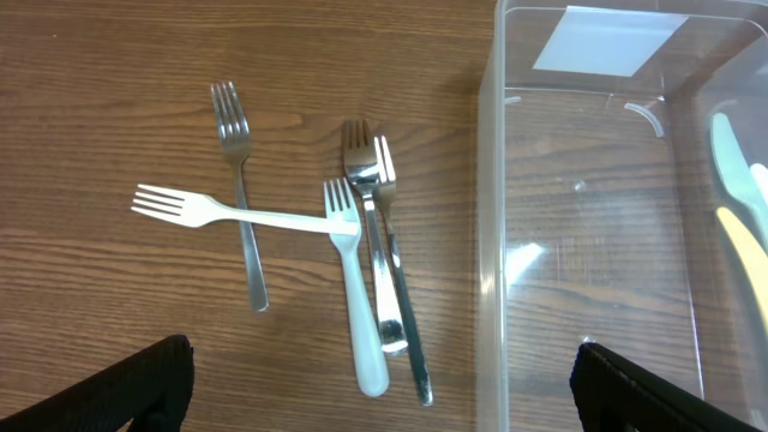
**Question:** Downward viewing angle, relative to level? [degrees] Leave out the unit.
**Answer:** 76

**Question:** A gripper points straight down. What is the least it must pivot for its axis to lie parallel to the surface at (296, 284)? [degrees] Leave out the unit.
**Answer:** 90

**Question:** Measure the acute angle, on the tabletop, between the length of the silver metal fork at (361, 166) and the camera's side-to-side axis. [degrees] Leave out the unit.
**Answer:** 78

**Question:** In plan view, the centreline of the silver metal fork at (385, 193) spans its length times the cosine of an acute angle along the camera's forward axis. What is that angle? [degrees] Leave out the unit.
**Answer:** 8

